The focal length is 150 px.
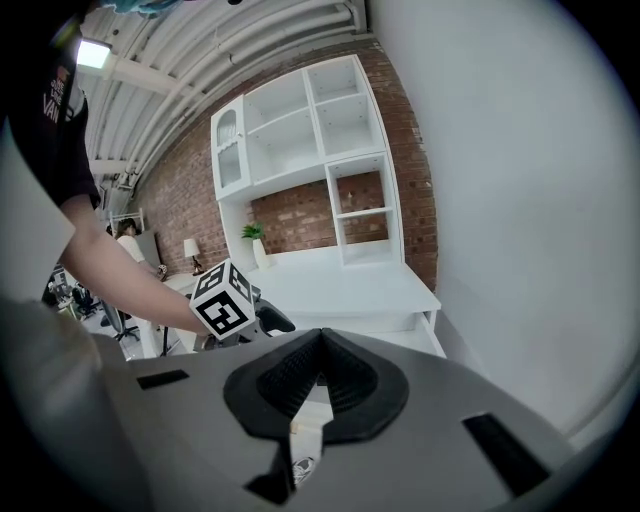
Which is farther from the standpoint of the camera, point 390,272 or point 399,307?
point 390,272

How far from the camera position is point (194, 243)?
1366 mm

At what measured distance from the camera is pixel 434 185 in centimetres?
78.7

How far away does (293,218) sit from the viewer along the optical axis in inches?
42.97

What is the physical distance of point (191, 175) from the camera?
4.258 feet

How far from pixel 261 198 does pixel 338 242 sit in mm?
784

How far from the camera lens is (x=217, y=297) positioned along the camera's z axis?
15.5 centimetres

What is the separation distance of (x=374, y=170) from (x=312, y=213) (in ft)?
1.621

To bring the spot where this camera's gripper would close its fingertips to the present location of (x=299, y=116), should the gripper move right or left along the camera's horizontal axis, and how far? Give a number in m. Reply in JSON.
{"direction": "left", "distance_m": 0.107}

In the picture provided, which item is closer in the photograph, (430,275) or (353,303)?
(353,303)

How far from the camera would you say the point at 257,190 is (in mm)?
871

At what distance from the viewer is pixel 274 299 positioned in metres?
0.549

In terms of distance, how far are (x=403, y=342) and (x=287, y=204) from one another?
3.475 feet

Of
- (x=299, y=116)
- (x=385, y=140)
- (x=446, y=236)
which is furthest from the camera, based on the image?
(x=446, y=236)

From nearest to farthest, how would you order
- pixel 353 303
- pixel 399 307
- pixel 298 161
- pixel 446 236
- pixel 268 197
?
pixel 399 307
pixel 353 303
pixel 446 236
pixel 298 161
pixel 268 197

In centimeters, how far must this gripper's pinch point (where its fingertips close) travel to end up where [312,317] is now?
37.1

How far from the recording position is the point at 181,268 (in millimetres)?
1686

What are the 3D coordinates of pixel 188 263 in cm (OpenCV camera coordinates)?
(-171.7, 13.9, 160.2)

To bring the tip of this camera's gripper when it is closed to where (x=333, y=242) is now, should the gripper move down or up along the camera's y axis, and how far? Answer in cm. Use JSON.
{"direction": "up", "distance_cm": 12.6}

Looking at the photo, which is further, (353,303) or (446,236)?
(446,236)

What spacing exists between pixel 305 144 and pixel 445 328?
1.547m

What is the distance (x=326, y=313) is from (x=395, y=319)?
0.706 feet

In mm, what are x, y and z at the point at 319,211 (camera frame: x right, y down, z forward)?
(-7, -288, 1032)

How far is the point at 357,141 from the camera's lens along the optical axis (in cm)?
79.9

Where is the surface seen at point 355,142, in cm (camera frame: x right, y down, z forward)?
(21.7, -68.4, 80.4)

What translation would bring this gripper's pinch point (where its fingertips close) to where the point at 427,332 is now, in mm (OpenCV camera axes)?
(272, 145, 197)

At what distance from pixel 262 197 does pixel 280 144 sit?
421 millimetres
